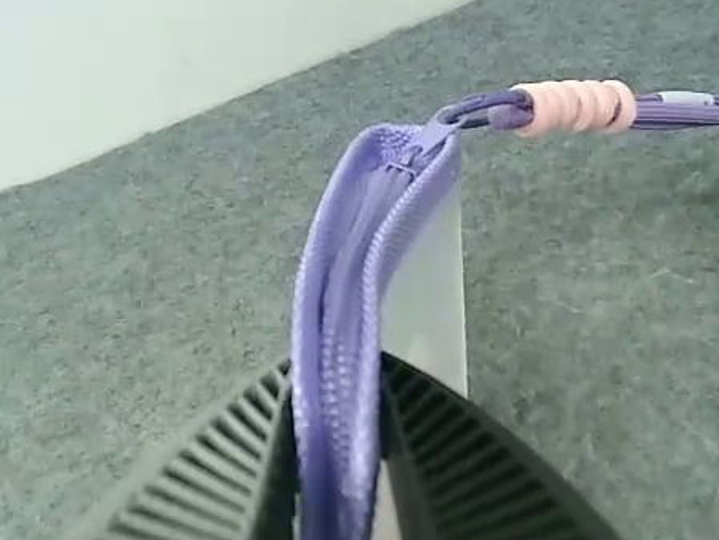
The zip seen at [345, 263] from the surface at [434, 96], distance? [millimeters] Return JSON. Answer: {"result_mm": 417}
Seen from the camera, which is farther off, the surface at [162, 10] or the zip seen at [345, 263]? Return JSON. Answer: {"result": "surface at [162, 10]"}
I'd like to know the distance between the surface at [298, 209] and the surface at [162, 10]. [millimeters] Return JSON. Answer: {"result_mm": 166}
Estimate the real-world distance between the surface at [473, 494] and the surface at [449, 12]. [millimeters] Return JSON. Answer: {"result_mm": 551}
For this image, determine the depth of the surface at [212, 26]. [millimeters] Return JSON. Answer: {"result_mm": 517}
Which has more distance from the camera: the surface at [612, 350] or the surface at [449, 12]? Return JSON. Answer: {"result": "surface at [449, 12]"}
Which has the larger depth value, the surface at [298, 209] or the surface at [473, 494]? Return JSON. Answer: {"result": "surface at [298, 209]"}
